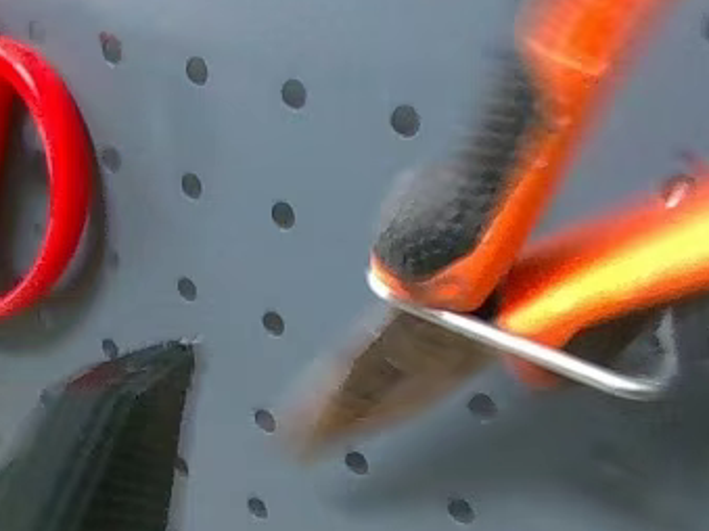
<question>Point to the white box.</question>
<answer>not found</answer>
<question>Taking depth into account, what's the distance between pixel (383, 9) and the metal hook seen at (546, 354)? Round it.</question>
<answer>about 7 centimetres</answer>
